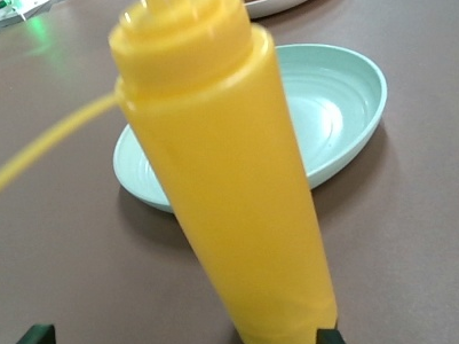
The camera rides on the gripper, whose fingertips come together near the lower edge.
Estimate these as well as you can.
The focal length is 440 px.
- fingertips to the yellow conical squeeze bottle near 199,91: 0.098 m
